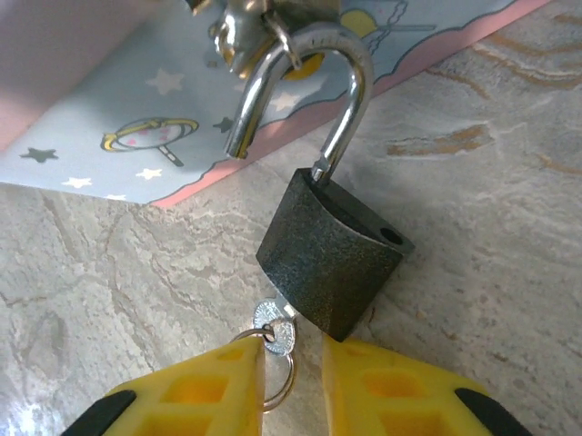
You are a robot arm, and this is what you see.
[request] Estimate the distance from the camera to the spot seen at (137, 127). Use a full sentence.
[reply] The picture puts the spot seen at (137, 127) at a depth of 81 mm.
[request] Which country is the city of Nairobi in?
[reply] Kenya
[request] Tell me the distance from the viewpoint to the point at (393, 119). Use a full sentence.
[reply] The point at (393, 119) lies at roughly 94 mm from the camera.
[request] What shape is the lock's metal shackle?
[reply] It is curved like a U or a hook.
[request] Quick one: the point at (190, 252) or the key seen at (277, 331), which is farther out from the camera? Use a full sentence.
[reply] For the key seen at (277, 331) versus the point at (190, 252), the deeper object is the point at (190, 252).
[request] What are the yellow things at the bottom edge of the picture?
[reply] They look like the fingers of your gripper.
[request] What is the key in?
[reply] The key is in the bottom of the padlock.
